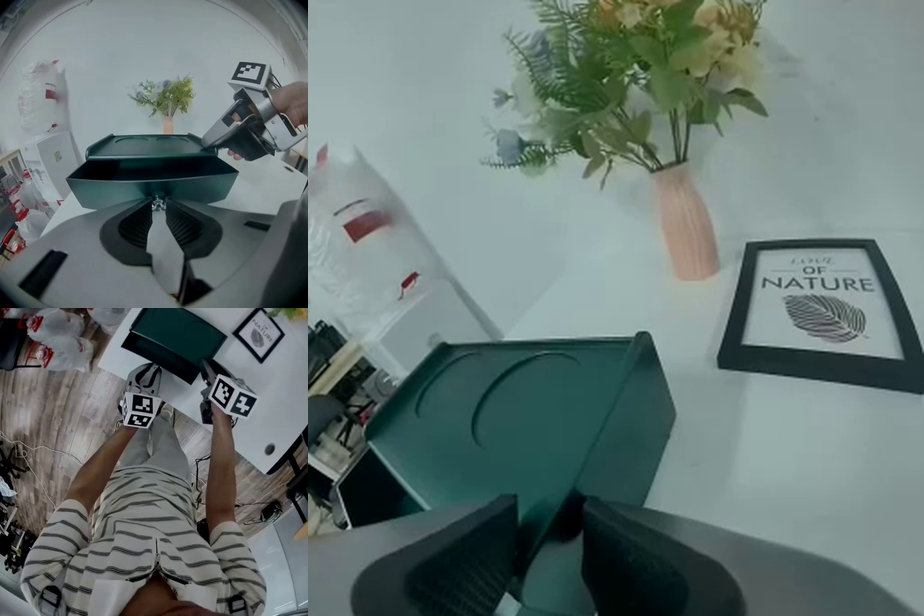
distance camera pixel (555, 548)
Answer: Approximately 8.2cm.
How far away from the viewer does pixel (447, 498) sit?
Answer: Its depth is about 10.7cm.
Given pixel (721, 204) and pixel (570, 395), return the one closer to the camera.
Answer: Going with pixel (570, 395).
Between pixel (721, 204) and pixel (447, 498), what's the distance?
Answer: Just about 43.2cm.
